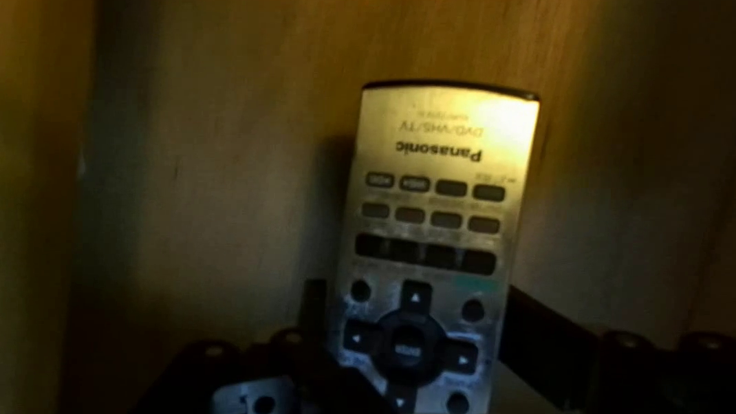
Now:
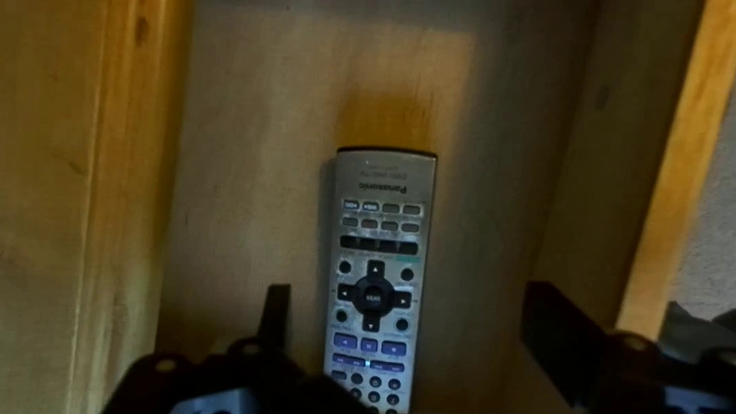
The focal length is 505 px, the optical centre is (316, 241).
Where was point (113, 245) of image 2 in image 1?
out of view
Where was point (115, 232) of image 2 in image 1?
out of view
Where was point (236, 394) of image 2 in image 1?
on the gripper
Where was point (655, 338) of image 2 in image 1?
moved
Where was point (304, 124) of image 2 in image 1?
[352, 27]
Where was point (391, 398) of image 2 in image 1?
out of view
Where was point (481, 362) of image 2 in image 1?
hidden
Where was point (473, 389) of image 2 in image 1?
out of view
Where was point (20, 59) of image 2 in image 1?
out of view
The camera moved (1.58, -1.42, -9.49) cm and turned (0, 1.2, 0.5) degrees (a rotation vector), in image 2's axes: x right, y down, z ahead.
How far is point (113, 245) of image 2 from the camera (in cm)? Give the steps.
In image 1: out of view, so can't triangulate
Depth by eye ≈ 14.8 cm
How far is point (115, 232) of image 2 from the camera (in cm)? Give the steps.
In image 1: out of view, so can't triangulate
Depth by eye ≈ 14.8 cm
